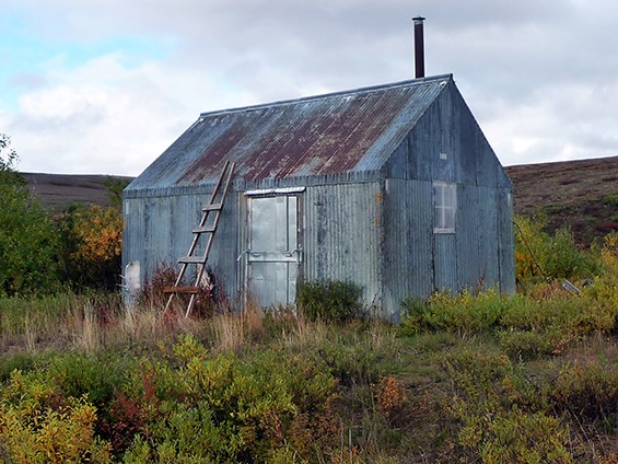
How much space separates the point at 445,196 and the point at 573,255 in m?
6.41

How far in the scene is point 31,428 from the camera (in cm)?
580

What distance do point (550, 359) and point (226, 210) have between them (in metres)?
7.82

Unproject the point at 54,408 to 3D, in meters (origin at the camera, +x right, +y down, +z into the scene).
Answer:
(-2.02, 1.40, 6.33)

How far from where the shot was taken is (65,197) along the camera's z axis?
63006 mm

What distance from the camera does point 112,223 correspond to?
19286 millimetres

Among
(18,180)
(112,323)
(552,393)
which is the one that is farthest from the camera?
(18,180)

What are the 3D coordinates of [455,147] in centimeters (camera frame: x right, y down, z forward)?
(273, -158, 1472)

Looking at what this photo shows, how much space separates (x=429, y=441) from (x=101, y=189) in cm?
6880

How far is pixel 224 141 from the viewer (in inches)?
668

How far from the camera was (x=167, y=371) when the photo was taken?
6.90m

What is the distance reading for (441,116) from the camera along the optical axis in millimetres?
14382

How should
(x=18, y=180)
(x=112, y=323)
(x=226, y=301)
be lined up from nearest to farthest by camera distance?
1. (x=112, y=323)
2. (x=226, y=301)
3. (x=18, y=180)

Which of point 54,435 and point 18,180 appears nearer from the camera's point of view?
point 54,435

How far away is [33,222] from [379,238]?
9000 mm

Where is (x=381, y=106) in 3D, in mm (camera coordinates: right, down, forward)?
(1367, -2372, 14997)

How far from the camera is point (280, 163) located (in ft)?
47.9

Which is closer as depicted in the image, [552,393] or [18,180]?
[552,393]

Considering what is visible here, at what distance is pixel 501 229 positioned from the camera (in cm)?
1602

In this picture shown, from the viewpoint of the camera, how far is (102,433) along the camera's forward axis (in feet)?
21.0

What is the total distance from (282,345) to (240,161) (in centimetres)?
645

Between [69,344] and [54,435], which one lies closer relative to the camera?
[54,435]

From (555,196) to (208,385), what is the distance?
39518 mm
